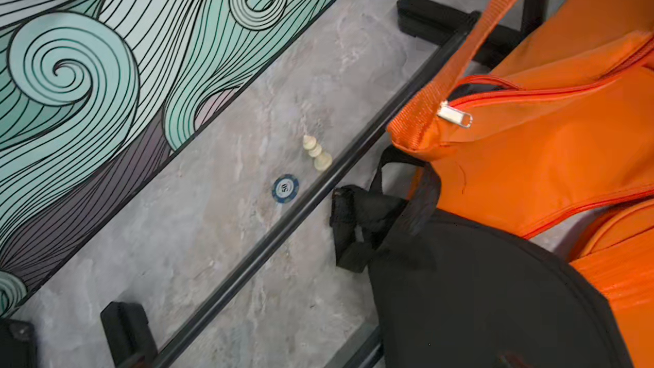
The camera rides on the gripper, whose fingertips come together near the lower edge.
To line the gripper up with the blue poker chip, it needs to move 5 cm left.
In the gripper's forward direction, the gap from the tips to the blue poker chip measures 35 cm.
